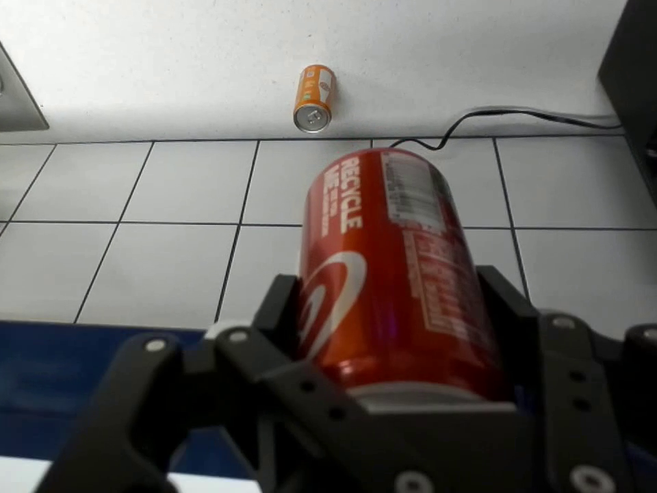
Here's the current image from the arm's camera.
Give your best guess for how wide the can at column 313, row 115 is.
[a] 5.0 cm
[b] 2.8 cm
a
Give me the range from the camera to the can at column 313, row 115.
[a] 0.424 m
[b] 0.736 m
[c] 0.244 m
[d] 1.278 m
b
